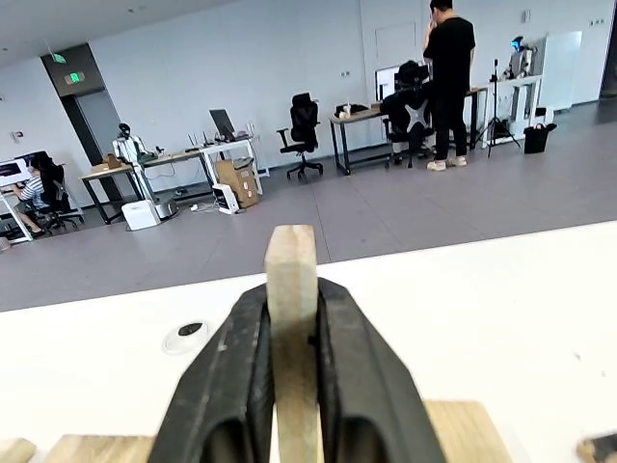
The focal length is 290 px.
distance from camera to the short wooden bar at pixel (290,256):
0.071 m
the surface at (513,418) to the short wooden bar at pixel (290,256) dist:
0.230 m
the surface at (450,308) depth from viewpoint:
0.307 m
